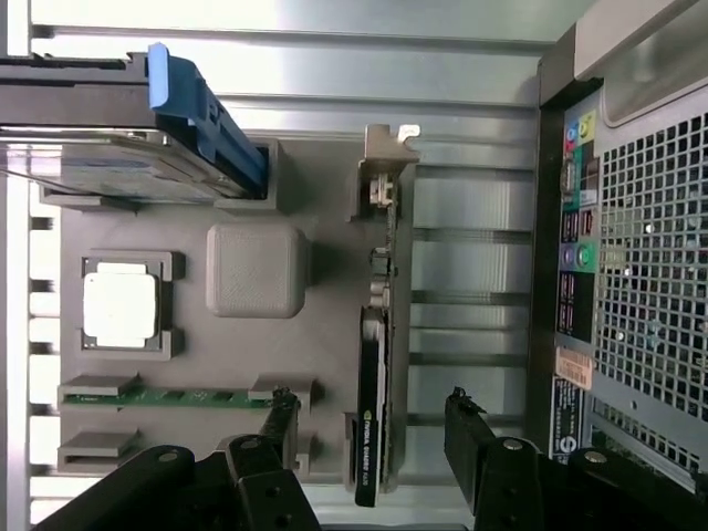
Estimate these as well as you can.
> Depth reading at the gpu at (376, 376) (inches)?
roughly 8 inches
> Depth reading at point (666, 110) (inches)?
roughly 7 inches
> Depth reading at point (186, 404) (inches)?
roughly 10 inches
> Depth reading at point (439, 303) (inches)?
roughly 11 inches
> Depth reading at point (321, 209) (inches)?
roughly 11 inches
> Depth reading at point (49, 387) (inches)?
roughly 11 inches
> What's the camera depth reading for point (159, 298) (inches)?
roughly 10 inches
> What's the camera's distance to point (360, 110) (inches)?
roughly 11 inches
